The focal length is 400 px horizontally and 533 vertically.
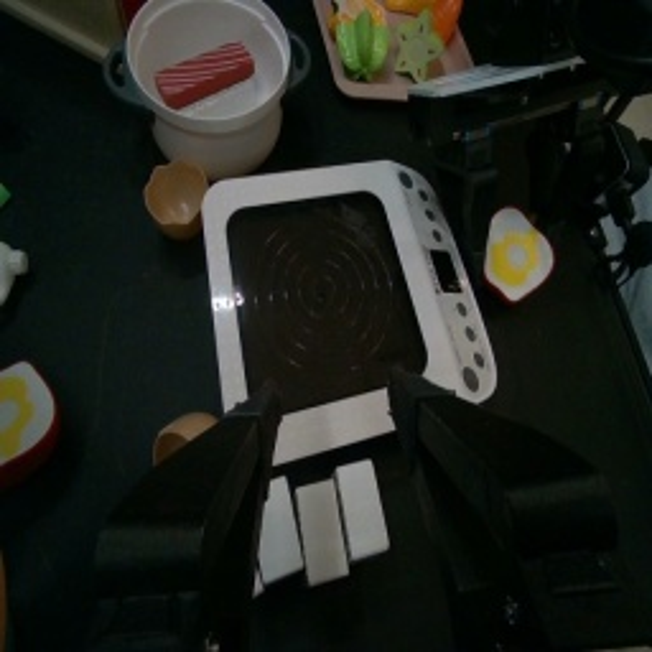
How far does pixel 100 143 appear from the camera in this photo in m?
0.335

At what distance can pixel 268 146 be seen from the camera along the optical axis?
1.140 ft

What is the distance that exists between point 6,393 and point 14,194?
0.143 m

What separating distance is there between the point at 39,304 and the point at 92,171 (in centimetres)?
9.6

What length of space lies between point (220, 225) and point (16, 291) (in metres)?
0.147

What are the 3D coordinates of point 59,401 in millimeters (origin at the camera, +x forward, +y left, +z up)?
(259, 175, -35)

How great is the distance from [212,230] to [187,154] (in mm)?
63

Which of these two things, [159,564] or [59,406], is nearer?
[159,564]

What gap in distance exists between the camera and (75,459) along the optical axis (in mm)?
249

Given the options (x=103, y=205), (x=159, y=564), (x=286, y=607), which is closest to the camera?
(x=159, y=564)

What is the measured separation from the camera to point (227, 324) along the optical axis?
0.880ft

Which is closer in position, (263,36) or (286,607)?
(286,607)

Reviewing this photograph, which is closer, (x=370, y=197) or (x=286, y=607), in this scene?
(x=286, y=607)

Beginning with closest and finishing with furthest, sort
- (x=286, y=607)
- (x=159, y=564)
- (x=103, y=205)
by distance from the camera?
1. (x=159, y=564)
2. (x=286, y=607)
3. (x=103, y=205)

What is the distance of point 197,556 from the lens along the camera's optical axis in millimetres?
69

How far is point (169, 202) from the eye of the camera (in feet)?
1.032

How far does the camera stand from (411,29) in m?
0.452

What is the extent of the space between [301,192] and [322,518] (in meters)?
0.187

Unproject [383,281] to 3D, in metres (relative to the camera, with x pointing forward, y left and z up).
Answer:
(0.306, -0.043, 0.027)

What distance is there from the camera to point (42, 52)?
36.3 cm

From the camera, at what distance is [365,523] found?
23.5 centimetres

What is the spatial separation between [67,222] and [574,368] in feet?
1.377

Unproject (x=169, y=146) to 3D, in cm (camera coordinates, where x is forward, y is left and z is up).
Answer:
(31.6, 12.6, 10.9)
